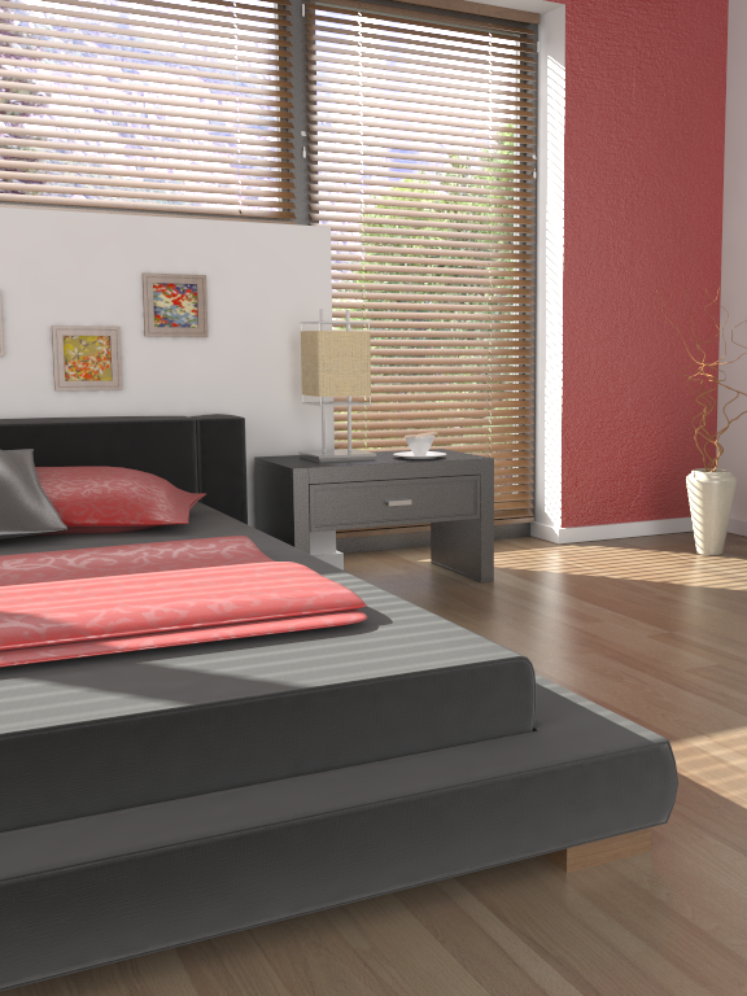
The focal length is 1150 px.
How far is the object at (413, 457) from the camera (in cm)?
388.7
